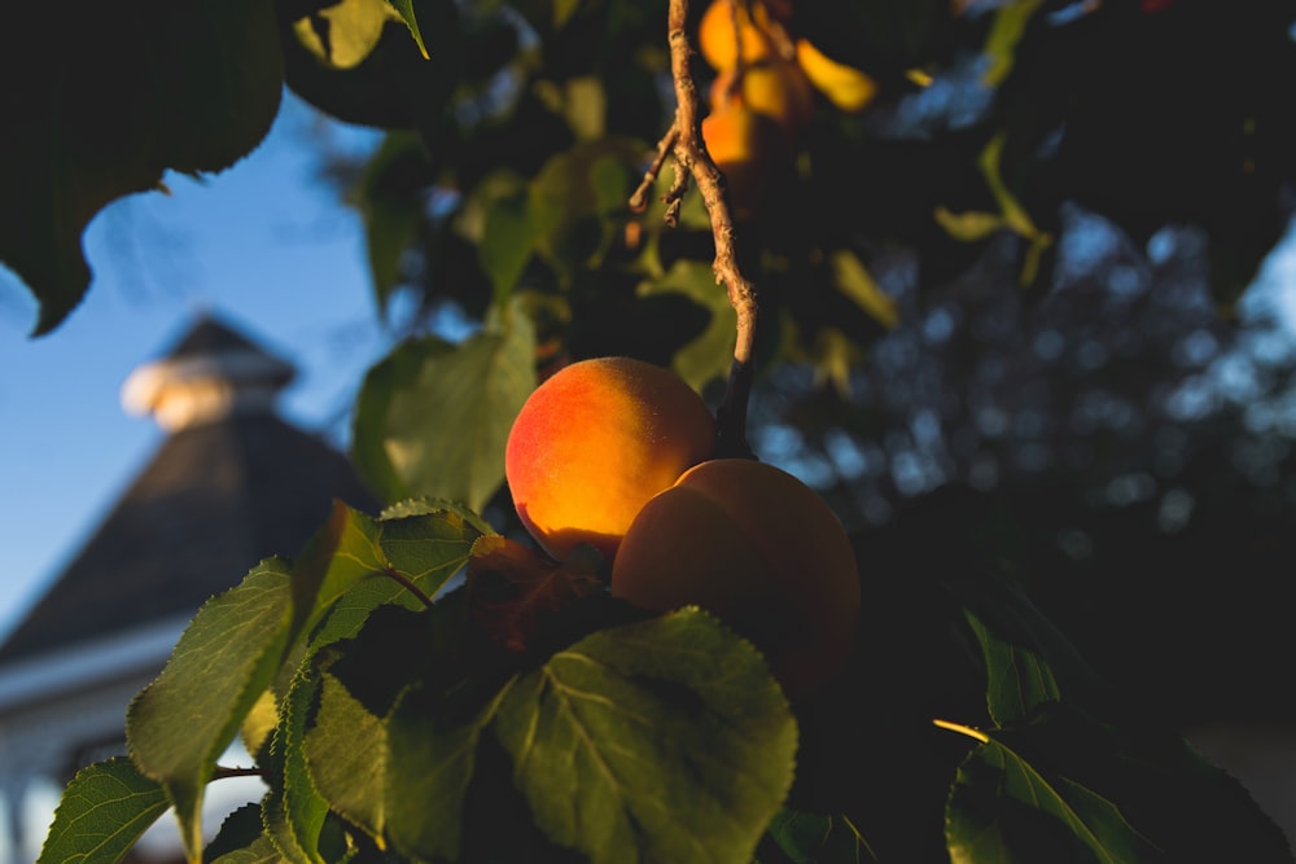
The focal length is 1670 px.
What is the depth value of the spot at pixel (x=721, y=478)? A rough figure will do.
Around 0.31 meters
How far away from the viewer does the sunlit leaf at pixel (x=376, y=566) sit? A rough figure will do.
Around 0.31 meters
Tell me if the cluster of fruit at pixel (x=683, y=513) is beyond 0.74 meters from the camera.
No
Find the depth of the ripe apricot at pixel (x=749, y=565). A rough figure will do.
Around 0.30 meters
